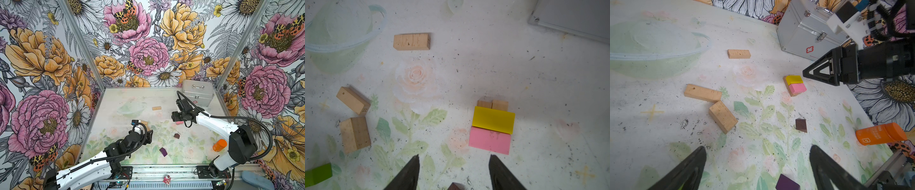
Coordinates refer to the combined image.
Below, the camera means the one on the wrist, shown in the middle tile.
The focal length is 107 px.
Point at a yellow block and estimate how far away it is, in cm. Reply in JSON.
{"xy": [492, 120], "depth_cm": 16.4}
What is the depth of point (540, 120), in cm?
17.9
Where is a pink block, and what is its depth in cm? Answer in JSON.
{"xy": [489, 140], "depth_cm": 16.3}
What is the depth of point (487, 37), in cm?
20.4
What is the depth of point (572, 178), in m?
0.166
